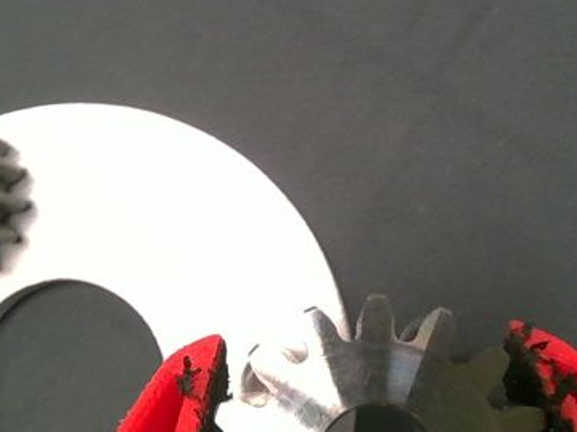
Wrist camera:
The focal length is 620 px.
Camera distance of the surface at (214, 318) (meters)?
0.151 m
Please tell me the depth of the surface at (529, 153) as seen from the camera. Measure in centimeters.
16.0 cm
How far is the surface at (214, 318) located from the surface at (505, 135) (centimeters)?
8.9 cm
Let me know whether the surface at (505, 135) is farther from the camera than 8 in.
no
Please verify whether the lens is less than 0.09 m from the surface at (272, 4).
no
